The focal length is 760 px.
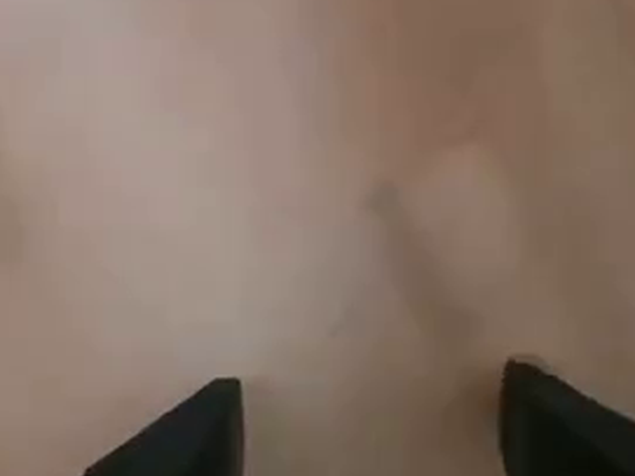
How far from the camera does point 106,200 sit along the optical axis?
117mm

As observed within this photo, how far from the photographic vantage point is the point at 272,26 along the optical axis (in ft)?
0.388

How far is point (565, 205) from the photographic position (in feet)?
0.365

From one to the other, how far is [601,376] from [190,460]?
0.203 feet

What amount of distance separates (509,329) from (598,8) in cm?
4.9

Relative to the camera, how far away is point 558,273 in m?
0.110

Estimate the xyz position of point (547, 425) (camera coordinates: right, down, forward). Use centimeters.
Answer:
(2.6, 2.2, 8.7)

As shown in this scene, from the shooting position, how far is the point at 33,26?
12.2 cm

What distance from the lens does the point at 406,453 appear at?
0.109 m

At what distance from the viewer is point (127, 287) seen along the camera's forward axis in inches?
4.53

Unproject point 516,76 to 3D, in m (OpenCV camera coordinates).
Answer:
(0.029, -0.024, 0.114)

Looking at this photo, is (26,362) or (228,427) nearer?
(228,427)

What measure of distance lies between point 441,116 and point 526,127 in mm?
12

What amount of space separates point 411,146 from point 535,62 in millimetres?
22

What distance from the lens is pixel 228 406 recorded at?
92mm

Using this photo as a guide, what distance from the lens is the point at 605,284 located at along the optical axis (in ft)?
0.359

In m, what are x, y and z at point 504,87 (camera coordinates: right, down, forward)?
(0.028, -0.022, 0.114)

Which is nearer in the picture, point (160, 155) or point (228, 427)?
point (228, 427)

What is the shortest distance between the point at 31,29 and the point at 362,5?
53 millimetres
